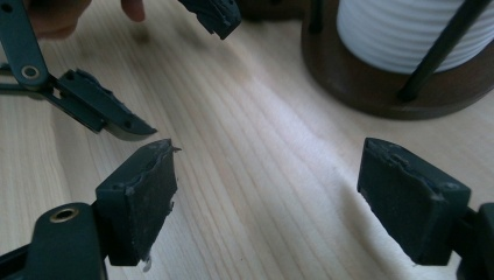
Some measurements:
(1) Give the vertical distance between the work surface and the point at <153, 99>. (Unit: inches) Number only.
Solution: 0.0
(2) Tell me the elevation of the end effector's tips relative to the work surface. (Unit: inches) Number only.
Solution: 0.9
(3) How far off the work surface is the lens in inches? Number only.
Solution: 5.0
